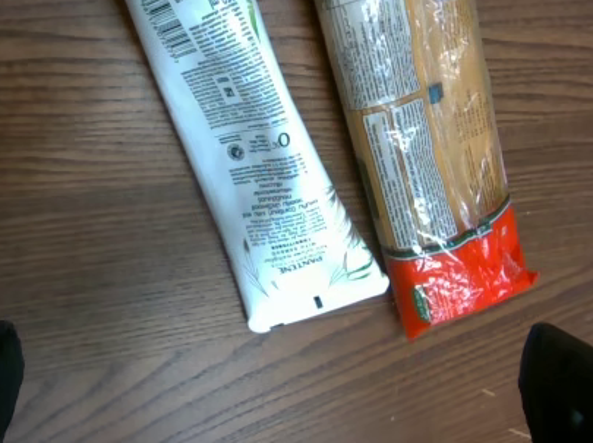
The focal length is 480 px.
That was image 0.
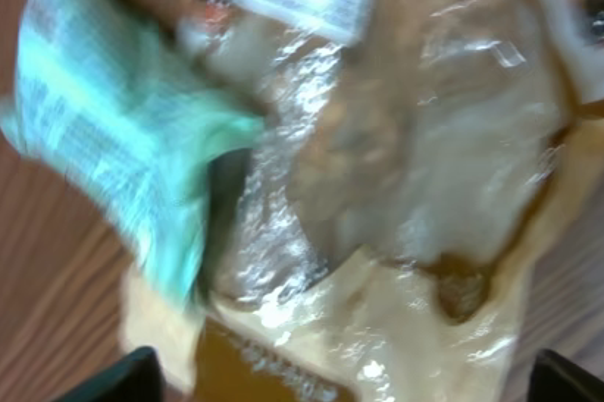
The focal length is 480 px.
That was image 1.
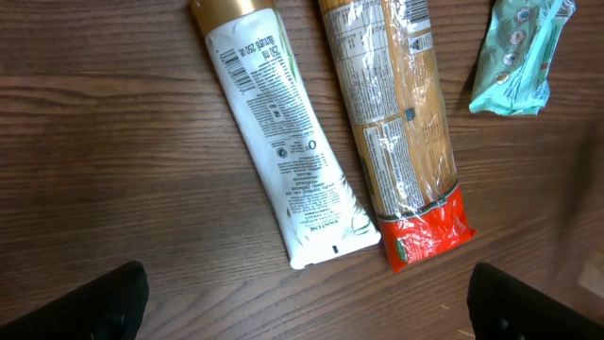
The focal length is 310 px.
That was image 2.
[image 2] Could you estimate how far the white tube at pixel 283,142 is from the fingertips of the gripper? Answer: 4.7 inches.
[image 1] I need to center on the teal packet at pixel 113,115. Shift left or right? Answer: The teal packet at pixel 113,115? left.
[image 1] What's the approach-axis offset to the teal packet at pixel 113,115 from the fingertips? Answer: Around 3.7 inches forward.
